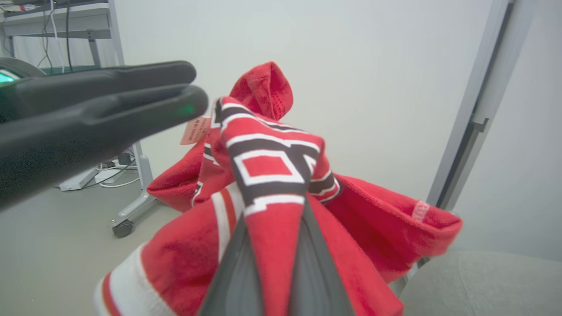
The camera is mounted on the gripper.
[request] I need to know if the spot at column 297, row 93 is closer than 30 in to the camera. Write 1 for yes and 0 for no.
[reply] 1
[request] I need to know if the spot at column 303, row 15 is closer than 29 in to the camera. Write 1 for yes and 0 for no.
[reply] 1
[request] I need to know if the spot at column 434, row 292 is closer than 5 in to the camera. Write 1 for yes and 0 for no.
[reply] 0
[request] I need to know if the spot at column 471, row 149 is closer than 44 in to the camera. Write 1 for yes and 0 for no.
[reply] 1
